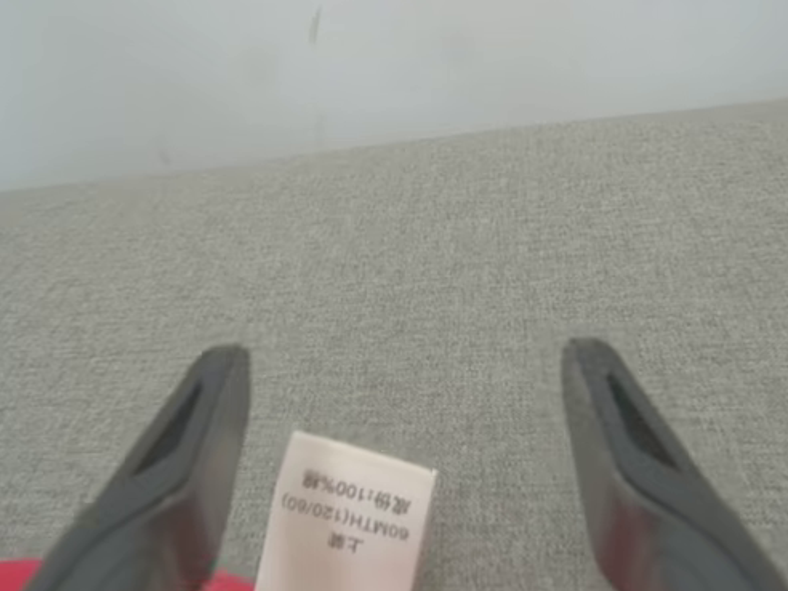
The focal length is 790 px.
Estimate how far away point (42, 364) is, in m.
0.21
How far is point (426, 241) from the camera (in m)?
0.23
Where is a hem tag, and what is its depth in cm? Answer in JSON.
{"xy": [345, 543], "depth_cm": 13.0}
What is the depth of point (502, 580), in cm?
13.9
